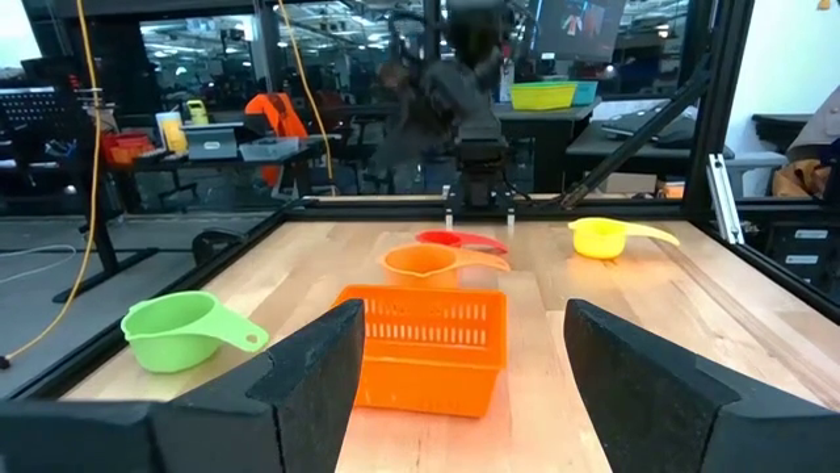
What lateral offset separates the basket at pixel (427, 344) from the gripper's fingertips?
left by 0.3in
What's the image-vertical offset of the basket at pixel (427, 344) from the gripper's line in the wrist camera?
down by 7.0in
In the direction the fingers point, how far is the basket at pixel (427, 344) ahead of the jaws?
9.9in
